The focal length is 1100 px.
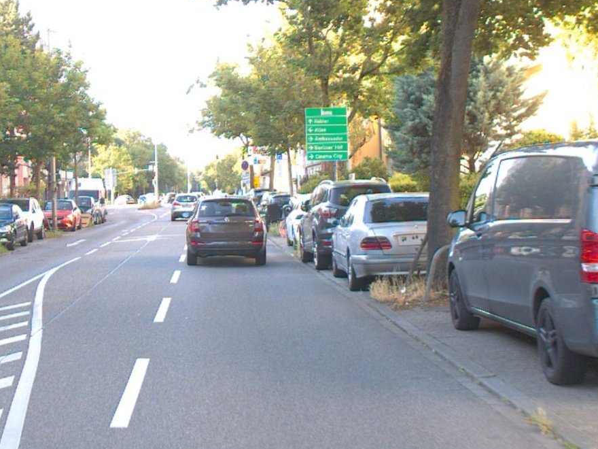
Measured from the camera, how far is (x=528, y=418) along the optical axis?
767 cm

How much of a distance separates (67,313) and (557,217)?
7236 mm

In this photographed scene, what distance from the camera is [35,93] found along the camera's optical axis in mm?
44046

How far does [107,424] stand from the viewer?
7309 millimetres

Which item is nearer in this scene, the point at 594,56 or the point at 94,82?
the point at 594,56

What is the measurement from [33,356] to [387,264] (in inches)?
275

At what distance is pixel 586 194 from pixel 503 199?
7.33 ft

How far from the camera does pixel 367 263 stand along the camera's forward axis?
16.1m

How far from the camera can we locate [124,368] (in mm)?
9662

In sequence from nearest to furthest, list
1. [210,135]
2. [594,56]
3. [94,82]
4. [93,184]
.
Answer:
[594,56], [94,82], [93,184], [210,135]

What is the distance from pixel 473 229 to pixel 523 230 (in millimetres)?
2121

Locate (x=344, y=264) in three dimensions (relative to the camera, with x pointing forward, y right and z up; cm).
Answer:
(1932, 78, -67)

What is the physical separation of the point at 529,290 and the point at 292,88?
29841mm

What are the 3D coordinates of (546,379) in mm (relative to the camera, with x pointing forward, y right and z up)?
(9064, 1978, -1181)

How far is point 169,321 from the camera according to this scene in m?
13.1

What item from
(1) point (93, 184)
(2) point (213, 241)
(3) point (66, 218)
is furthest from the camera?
(1) point (93, 184)

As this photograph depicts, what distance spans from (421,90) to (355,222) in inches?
665

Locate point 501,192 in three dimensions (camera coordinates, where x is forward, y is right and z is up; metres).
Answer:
(10.70, 1.93, 0.30)

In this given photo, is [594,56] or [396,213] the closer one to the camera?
[396,213]

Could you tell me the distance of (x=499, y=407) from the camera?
8002 millimetres

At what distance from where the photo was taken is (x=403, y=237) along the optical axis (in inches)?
635

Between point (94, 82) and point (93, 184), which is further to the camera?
point (93, 184)

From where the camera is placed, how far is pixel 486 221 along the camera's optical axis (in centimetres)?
1110
